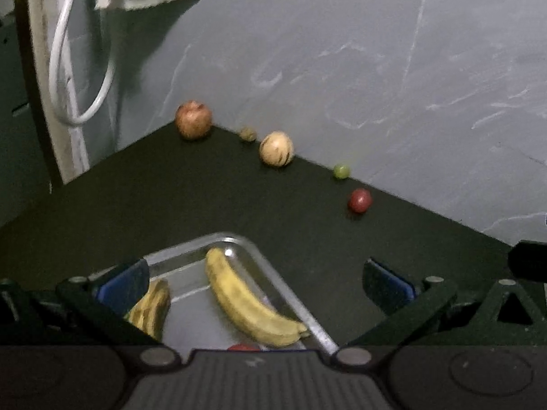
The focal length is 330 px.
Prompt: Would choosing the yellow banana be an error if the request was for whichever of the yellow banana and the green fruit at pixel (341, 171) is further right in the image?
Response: yes

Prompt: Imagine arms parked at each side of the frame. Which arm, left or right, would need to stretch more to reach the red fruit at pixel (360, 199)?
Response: left

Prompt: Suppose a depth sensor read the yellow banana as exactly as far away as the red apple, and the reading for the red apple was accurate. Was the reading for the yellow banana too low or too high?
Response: too high

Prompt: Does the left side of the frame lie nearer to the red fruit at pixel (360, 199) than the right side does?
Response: no

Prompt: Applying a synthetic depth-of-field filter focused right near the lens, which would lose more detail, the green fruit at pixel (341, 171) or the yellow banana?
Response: the green fruit

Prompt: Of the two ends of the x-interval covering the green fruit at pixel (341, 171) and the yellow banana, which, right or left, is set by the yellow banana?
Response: left

